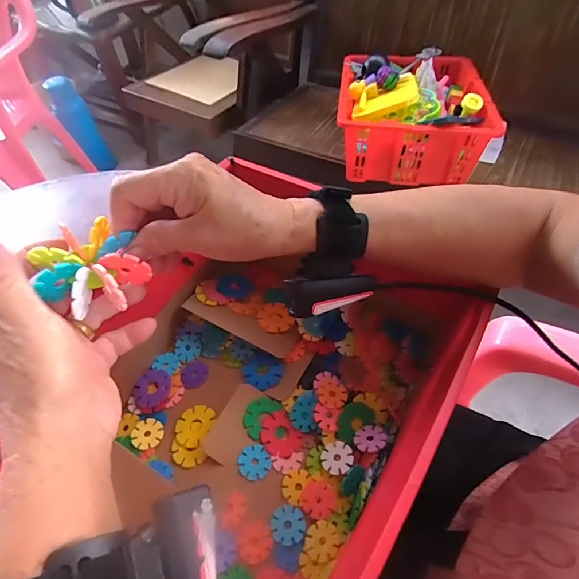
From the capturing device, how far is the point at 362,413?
400 millimetres

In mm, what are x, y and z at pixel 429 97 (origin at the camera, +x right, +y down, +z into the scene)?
(311, -427, 865)

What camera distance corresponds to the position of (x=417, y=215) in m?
0.28

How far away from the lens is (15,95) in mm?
1219

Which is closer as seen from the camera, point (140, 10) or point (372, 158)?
point (372, 158)

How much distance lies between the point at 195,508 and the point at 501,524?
20.1 cm

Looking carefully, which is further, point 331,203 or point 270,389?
point 270,389

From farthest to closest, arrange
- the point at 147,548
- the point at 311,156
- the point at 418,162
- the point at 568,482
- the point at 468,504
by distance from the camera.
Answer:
the point at 311,156
the point at 418,162
the point at 468,504
the point at 568,482
the point at 147,548

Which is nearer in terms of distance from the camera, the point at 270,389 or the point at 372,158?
the point at 270,389

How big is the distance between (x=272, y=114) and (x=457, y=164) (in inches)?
23.05

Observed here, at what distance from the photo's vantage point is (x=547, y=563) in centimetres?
23.0

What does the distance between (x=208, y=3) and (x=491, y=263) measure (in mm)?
1531

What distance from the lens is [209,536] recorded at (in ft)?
0.67

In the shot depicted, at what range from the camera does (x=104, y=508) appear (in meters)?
0.18

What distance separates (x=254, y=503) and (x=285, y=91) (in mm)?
1202

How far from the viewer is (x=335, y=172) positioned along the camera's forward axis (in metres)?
1.05

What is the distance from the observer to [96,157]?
4.735 ft

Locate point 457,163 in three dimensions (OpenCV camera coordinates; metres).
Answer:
(0.369, -0.278, 0.855)

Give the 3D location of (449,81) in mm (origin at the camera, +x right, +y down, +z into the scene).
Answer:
(403, -525, 982)

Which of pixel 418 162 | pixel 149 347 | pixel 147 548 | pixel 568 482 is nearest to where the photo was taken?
pixel 147 548

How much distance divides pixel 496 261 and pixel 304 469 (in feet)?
0.84

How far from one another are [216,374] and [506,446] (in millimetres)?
349

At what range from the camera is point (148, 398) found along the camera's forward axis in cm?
42.5
